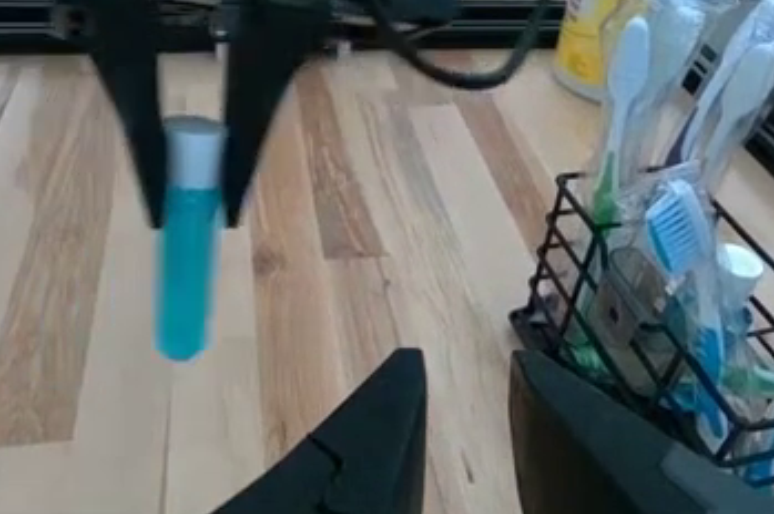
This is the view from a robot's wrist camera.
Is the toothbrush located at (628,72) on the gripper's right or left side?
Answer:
right
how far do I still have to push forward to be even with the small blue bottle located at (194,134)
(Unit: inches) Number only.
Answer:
5.7
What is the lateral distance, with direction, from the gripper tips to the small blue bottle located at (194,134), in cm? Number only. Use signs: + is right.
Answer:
-8.0
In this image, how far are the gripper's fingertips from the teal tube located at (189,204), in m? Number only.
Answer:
0.167
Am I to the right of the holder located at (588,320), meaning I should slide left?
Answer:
No
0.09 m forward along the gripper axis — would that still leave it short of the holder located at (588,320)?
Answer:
Yes
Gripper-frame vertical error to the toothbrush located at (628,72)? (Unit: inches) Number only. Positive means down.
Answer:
-1.0
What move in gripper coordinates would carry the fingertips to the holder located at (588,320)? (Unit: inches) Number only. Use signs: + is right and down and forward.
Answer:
(3.1, 3.6, 8.3)
